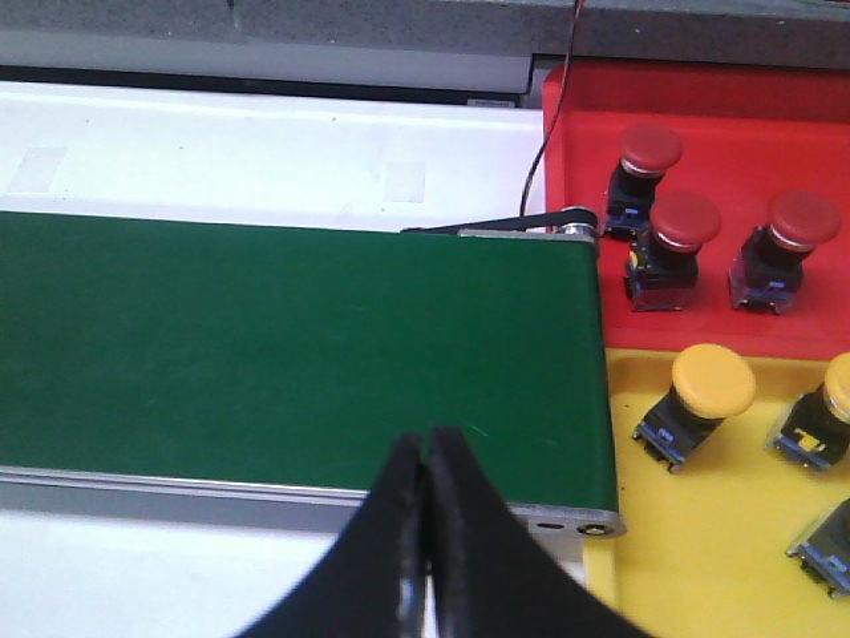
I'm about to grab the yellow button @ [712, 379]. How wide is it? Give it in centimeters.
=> Approx. 3.7 cm
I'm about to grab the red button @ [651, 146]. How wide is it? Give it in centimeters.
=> Approx. 3.6 cm
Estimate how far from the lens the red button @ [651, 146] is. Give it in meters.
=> Approx. 0.394 m
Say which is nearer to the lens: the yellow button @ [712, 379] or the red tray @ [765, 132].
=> The yellow button
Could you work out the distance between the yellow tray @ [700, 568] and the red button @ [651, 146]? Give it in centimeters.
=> Approx. 23.5 cm
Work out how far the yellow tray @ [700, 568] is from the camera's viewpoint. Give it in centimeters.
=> Approx. 33.3 cm
